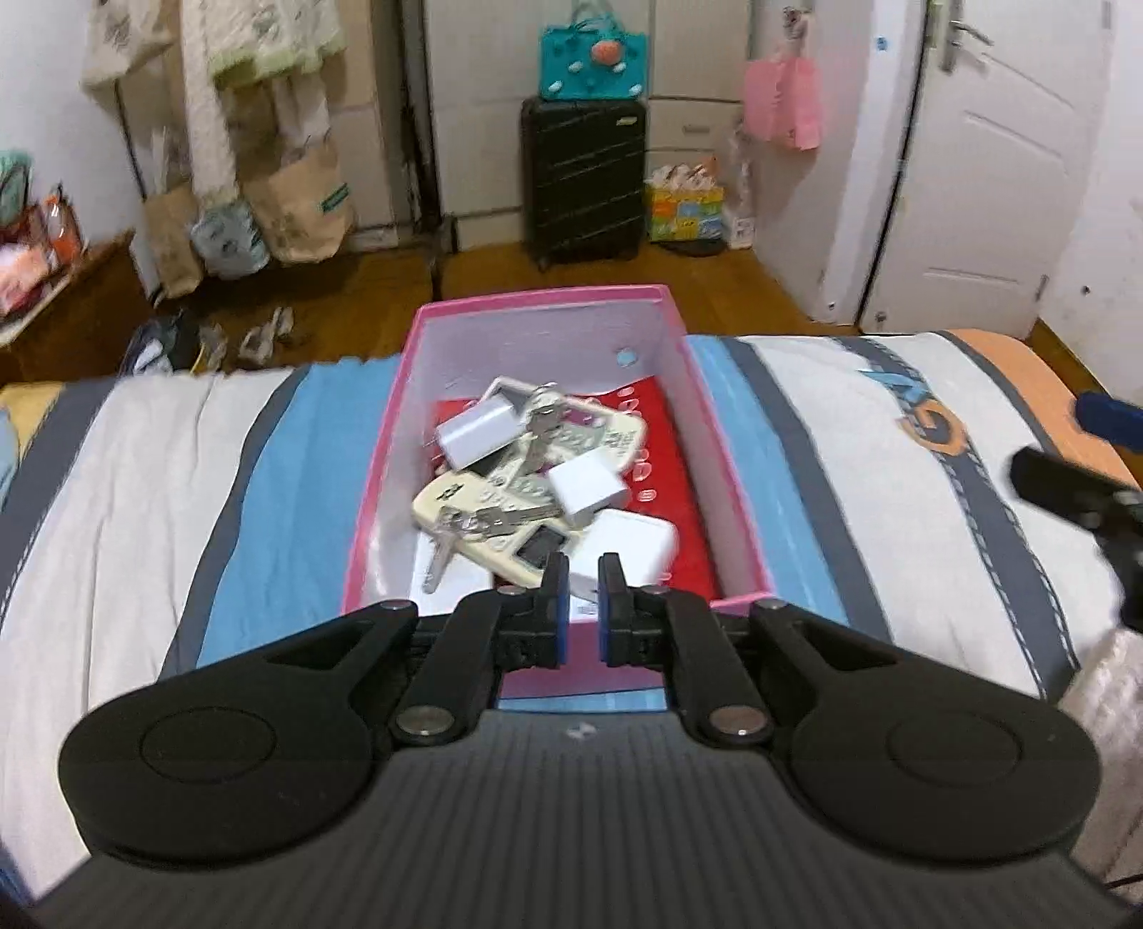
(1) After setting the jaws for the white square block at (585, 485) and then reaching for the black suitcase at (585, 149), is the jaw gap too wide or too narrow?
Solution: Too narrow
(2) Which would you need a bigger bag to carry, the black suitcase at (585, 149) or the white square block at (585, 485)?
Solution: The black suitcase
